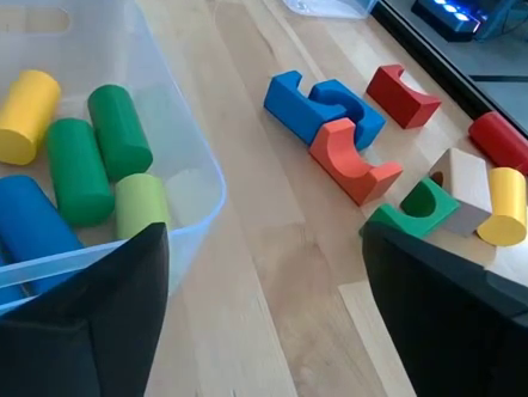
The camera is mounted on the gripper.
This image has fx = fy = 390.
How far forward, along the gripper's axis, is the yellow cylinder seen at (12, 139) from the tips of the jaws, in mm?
The yellow cylinder seen at (12, 139): 123 mm.

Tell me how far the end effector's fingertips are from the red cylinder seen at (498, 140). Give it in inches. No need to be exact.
13 in, roughly.

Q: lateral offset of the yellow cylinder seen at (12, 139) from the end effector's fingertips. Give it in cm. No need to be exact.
Best guess: 14 cm left.

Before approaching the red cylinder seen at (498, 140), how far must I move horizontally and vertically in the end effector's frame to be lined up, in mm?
Move the gripper 232 mm right and 33 mm down.

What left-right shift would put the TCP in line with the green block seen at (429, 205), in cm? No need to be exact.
13 cm right, approximately.

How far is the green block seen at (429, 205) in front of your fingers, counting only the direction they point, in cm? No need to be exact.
Around 15 cm to go.

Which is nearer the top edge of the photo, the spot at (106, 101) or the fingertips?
The spot at (106, 101) is closer to the top edge than the fingertips.

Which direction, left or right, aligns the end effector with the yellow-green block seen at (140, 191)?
Confirmed: left.

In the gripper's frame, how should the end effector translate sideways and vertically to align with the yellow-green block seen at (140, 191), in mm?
Move 61 mm left and 24 mm down.

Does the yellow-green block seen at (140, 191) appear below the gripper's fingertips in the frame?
No.

